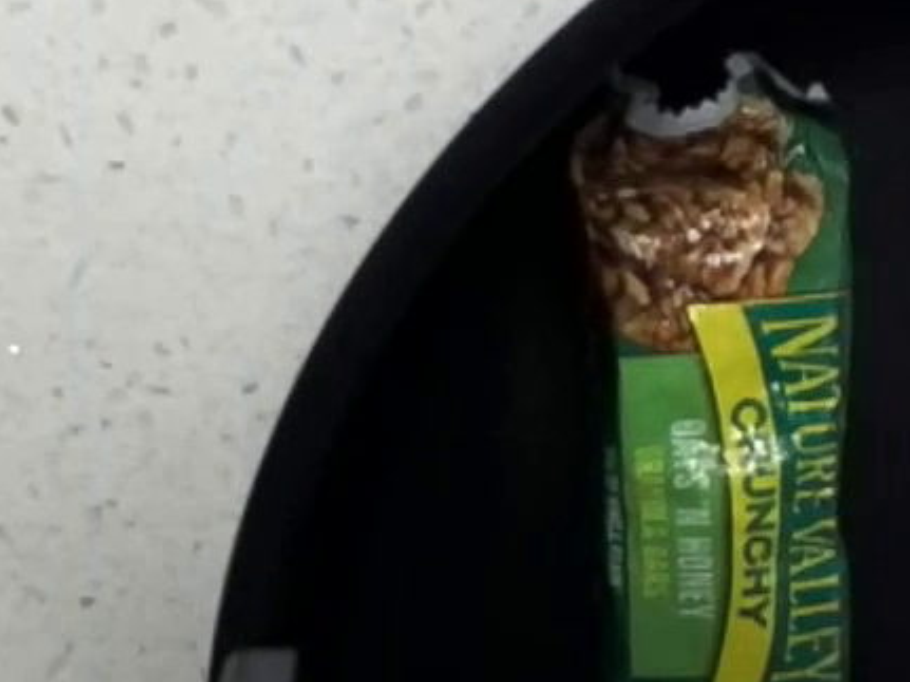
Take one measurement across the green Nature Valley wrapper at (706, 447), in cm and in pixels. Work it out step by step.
True size ~ 3.6 cm
Endpoints: (608, 452), (844, 442)
Size in pixels = sqrt((844 - 608)**2 + (452 - 442)**2) = 236 px
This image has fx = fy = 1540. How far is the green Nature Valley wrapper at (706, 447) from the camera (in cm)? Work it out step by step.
Depth = focal length * true size / size in pixels = 1540 * 3.6 / 236 = 23.5 cm
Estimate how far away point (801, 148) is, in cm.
22.6
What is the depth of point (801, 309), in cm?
22.6
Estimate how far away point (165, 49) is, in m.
0.241
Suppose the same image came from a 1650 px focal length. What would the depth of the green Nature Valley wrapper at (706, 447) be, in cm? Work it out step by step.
Depth = focal length * true size / size in pixels = 1650 * 3.6 / 236 = 25.2 cm
